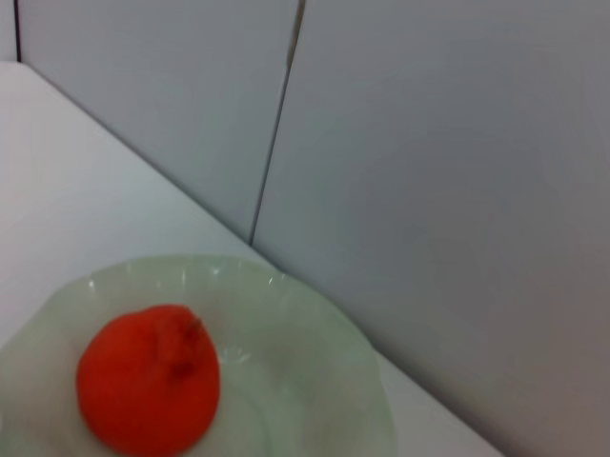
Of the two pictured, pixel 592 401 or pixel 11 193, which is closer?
pixel 592 401

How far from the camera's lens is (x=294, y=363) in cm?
39.5

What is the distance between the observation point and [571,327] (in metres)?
0.346

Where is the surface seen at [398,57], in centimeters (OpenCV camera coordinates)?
(5.5, -10.8, 36.4)

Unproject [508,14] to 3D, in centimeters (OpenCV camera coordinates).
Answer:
(10.6, -11.6, 31.3)

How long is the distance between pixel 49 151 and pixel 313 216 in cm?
28.2

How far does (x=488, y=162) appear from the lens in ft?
1.137

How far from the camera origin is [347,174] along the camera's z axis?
421mm

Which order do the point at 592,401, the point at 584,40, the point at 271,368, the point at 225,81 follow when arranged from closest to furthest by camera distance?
the point at 584,40, the point at 592,401, the point at 271,368, the point at 225,81

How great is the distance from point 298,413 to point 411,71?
9.07 inches

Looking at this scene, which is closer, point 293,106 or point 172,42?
point 293,106

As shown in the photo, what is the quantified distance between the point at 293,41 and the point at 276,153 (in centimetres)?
8.9

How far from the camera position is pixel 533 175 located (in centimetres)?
33.2

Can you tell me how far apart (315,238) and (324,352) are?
10.7cm

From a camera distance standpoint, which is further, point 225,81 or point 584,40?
point 225,81

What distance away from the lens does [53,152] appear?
0.562 metres

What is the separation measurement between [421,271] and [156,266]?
0.182m

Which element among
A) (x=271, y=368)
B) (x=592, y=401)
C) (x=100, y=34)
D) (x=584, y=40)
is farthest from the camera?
(x=100, y=34)

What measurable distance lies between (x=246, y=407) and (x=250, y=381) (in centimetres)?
2.0

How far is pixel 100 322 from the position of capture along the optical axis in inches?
14.04

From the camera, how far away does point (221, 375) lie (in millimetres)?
392

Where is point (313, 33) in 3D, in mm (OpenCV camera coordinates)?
(1, -136, 401)

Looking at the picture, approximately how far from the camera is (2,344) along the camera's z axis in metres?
0.379
